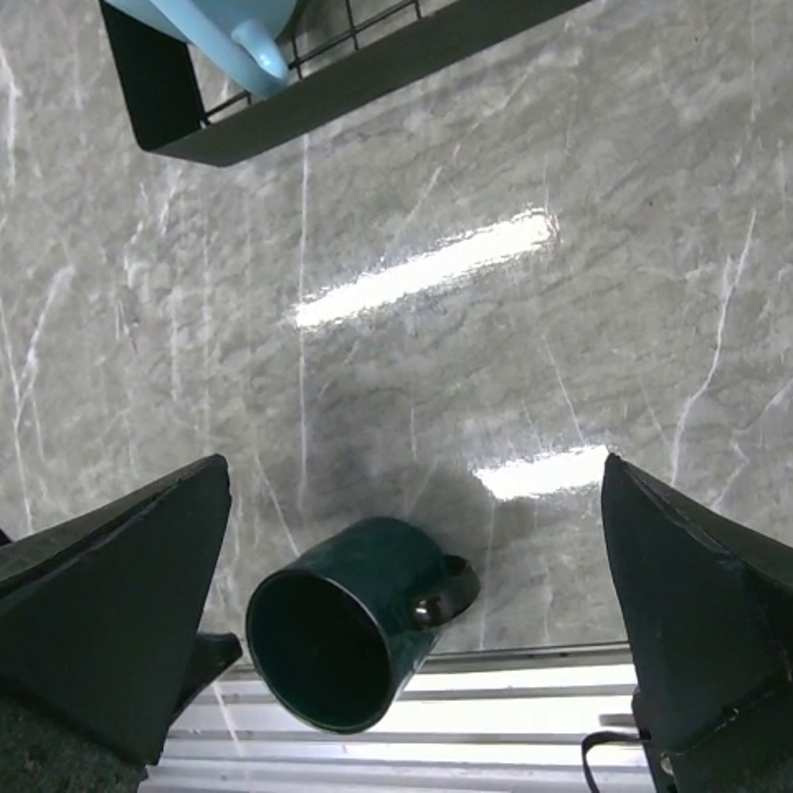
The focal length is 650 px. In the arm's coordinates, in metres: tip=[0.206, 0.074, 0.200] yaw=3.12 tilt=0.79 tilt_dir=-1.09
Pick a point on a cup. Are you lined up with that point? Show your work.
Cup: at (349, 620)
Spot straight below the gripper: (598, 359)
Offset right in the picture ≈ -0.138 m
Offset up in the picture ≈ -0.168 m
Picture right, in the arm's axes = (cos(yaw), sin(yaw)) = (cos(3.12), sin(3.12)) = (-1.000, 0.022)
Picture up, in the arm's axes = (-sin(yaw), cos(yaw)) = (-0.022, -1.000)
Move = offset right × picture right + offset up × picture up = -0.138 × (-1.000, 0.022) + (-0.168) × (-0.022, -1.000) = (0.142, 0.165) m
New position = tip + move = (0.206, 0.074) + (0.142, 0.165) = (0.348, 0.239) m
Length of the move = √(0.142² + 0.165²) = 0.218 m
Lined up (within 0.02 m)? 0.218 ≥ 0.02, so no
